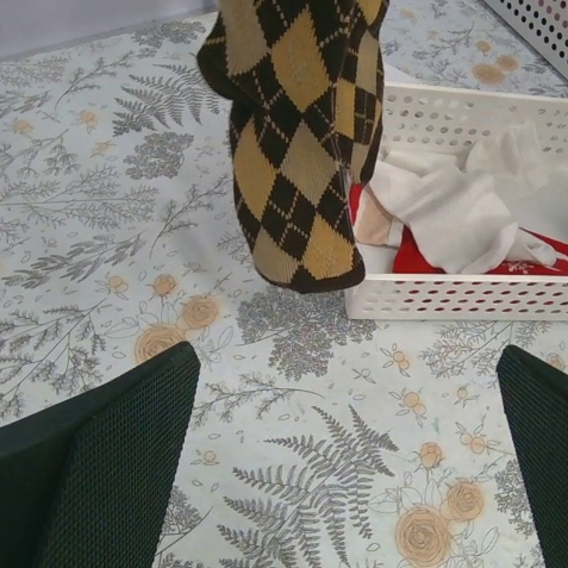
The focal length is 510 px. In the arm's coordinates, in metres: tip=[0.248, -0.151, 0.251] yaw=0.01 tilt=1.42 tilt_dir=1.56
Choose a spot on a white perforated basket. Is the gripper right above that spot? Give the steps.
White perforated basket: at (437, 118)
Spot straight below the gripper: (305, 496)
Error right in the image ≈ 0.107 m
Error up in the image ≈ 0.336 m
Image right, in the arm's axes = (cos(yaw), sin(yaw)) = (cos(0.01), sin(0.01)) = (1.000, 0.010)
Image up, in the arm's axes = (-sin(yaw), cos(yaw)) = (-0.010, 1.000)
Move = error right × image right + error up × image up = 0.107 × (1.000, 0.010) + 0.336 × (-0.010, 1.000) = (0.104, 0.337) m
Target = tip + move = (0.248, -0.151) + (0.104, 0.337) = (0.352, 0.186) m
Length of the move = √(0.104² + 0.337²) = 0.353 m
Lined up (within 0.02 m)? 0.353 ≥ 0.02, so no
